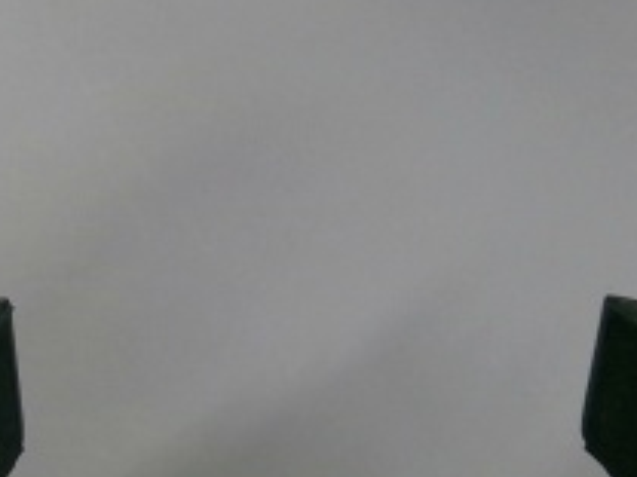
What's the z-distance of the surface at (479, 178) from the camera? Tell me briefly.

The camera is separated from the surface at (479, 178) by 178 mm.

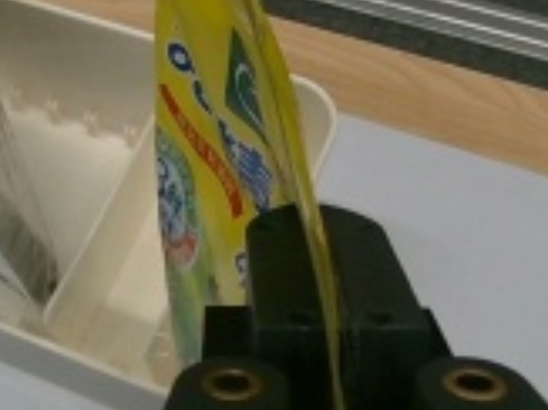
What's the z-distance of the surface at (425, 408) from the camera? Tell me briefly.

The camera is separated from the surface at (425, 408) by 70 mm.

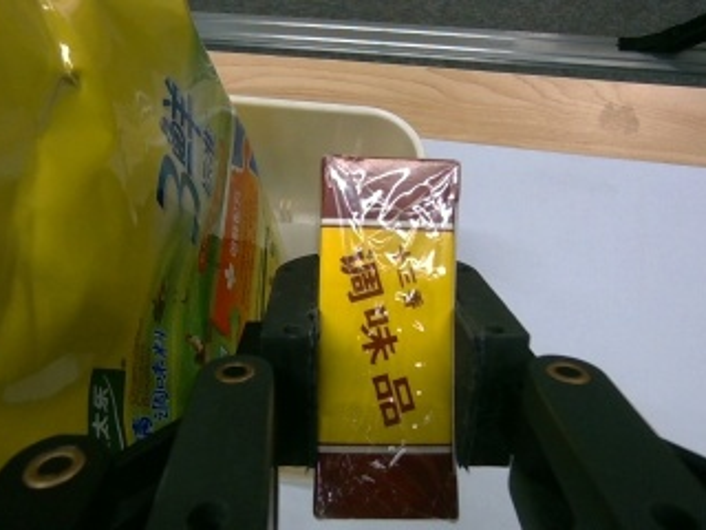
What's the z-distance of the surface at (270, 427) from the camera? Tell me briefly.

The camera is separated from the surface at (270, 427) by 61 mm.

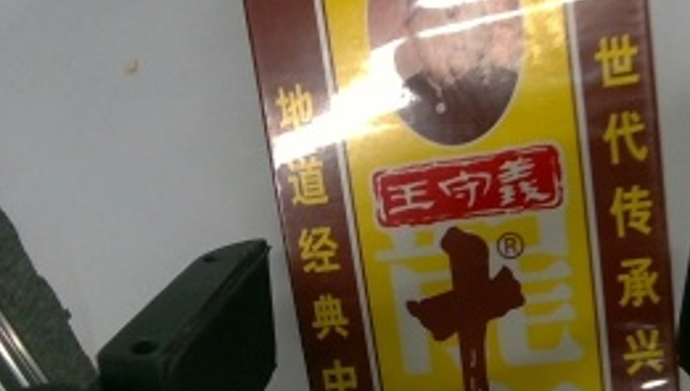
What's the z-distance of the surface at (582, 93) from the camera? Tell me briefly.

The camera is separated from the surface at (582, 93) by 76 mm.

